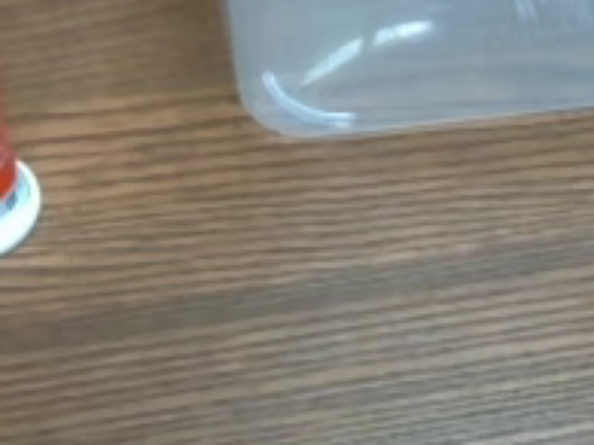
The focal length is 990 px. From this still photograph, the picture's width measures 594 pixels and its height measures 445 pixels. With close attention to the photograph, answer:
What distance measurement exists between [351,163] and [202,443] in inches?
3.58

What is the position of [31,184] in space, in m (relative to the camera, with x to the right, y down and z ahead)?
(-0.067, -0.009, 0.261)

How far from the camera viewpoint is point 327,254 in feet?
0.82

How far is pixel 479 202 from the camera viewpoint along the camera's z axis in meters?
0.26

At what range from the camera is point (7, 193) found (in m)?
0.25

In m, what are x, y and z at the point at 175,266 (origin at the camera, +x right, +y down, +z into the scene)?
(-0.030, 0.011, 0.248)

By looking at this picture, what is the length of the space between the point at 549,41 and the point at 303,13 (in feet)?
0.22

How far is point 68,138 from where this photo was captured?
0.909 feet

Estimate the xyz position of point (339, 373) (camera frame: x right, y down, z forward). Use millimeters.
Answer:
(10, 35, 228)

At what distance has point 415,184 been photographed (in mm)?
265

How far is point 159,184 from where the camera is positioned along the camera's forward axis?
0.873 feet

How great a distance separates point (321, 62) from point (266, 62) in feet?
0.04

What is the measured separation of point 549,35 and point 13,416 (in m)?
0.16

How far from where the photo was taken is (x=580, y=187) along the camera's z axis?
0.866ft

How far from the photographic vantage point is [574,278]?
0.24 m

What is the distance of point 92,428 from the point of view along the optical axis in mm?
221

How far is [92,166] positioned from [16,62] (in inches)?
1.88
